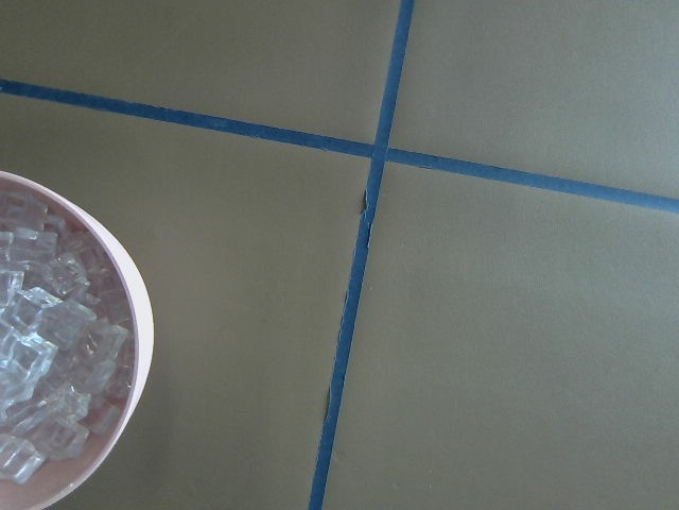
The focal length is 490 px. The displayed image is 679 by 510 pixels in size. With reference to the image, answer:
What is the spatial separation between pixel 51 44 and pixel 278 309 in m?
0.26

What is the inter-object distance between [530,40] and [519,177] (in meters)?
0.10

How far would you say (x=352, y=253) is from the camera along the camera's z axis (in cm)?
36.9

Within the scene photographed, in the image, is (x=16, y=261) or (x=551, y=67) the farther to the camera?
(x=551, y=67)

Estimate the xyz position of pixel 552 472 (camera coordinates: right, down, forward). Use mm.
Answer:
(160, 166, 371)

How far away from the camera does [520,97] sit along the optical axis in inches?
14.47

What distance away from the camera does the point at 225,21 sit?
367 mm

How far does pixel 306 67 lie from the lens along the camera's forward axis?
0.37 meters

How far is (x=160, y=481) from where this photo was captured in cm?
37.1

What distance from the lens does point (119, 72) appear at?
368mm

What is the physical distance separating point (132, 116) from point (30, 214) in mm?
104

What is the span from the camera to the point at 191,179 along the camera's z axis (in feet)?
1.21

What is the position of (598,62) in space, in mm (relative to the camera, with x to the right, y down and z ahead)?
(193, -143, 367)

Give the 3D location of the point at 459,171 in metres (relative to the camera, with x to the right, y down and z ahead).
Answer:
(0.089, -0.061, 0.368)

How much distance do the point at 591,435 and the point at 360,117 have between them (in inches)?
11.68

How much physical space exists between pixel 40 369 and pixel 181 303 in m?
0.10

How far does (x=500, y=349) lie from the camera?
1.214 ft

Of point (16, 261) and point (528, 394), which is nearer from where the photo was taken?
point (16, 261)

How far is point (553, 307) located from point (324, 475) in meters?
0.21

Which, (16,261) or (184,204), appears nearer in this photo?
(16,261)

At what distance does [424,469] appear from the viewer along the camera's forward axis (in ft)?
1.22
